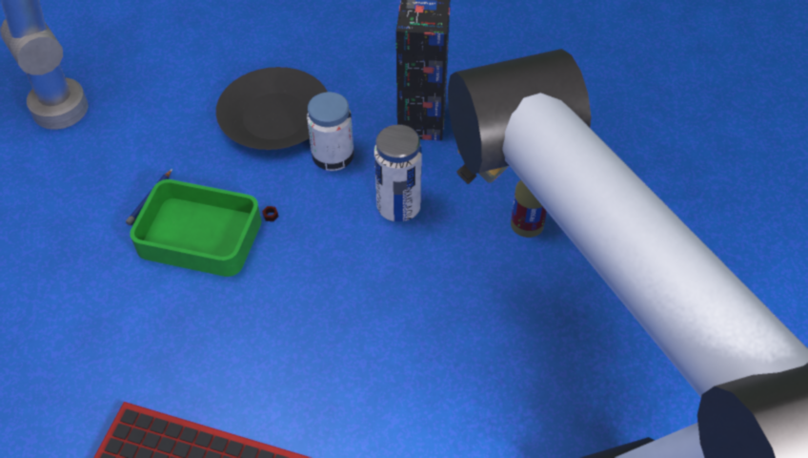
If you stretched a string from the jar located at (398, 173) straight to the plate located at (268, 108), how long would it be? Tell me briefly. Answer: approx 0.31 meters
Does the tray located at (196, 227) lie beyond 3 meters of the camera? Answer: No.
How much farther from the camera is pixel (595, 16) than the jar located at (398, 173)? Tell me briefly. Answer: by 0.34 meters
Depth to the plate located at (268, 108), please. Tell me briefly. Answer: It's roughly 1.39 meters from the lens.
